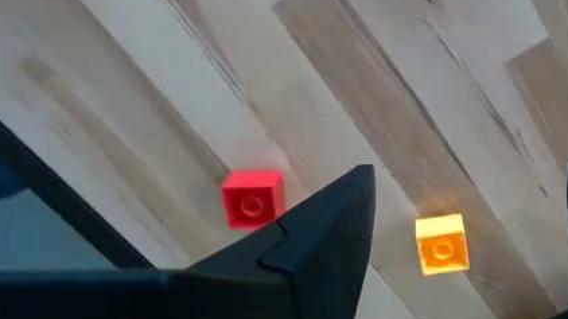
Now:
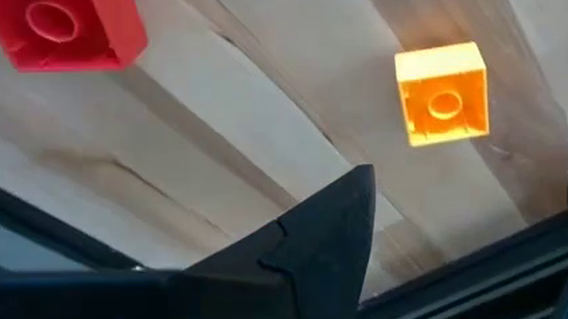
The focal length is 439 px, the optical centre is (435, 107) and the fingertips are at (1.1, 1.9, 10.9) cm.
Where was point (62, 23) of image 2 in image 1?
[255, 207]
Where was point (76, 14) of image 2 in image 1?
[262, 202]
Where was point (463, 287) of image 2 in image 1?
out of view
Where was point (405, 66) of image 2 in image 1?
[421, 227]
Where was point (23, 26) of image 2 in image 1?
[238, 209]
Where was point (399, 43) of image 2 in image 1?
[418, 213]
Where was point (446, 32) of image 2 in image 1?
[445, 207]
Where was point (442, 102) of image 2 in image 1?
[441, 249]
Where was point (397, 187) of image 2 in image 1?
[417, 304]
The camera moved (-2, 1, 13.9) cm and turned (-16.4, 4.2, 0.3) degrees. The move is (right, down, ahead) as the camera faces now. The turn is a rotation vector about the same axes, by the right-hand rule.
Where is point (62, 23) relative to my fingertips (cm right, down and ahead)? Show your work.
In image 1: (255, 207)
Lens distortion: small
Corrected for the turn = (255, 207) rotated by (16.4, -4.2, -0.3) degrees = (221, 82)
Parallax in x = 221 − 62 = 159 px
Pixels from centre = 221 − 435 = -214 px
Depth = (focal length × move right − pixels from centre × move ahead) ÷ parallax = (439 × (-2) − (-214) × 13.9) ÷ 159 = (-878 − (-2974.6)) ÷ 159 = 2096.6 ÷ 159 = 13.2 cm
Right of the camera ≈ -11.4 cm
Down from the camera ≈ -2.5 cm
From the fingertips = (right, down, depth) − fingertips = (-11.4, -2.5, 13.2) − (1.1, 1.9, 10.9) = (-12.5, -4.4, 2.3) cm
If I closed now, would that point be between the fingertips? no
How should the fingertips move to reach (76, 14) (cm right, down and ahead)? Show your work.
In image 1: (262, 202)
Lens distortion: small
Corrected for the turn = (262, 202) rotated by (16.4, -4.2, -0.3) degrees = (228, 77)
Parallax in x = 228 − 76 = 152 px
Pixels from centre = 228 − 435 = -207 px
Depth = (focal length × move right − pixels from centre × move ahead) ÷ parallax = (439 × (-2) − (-207) × 13.9) ÷ 152 = (-878 − (-2877.3)) ÷ 152 = 1999.3 ÷ 152 = 13.2 cm
Right of the camera ≈ -11.0 cm
Down from the camera ≈ -2.9 cm
From the fingertips = (right, down, depth) − fingertips = (-11.0, -2.9, 13.2) − (1.1, 1.9, 10.9) = (-12.1, -4.8, 2.3) cm
If I closed now, would that point be between the fingertips? no
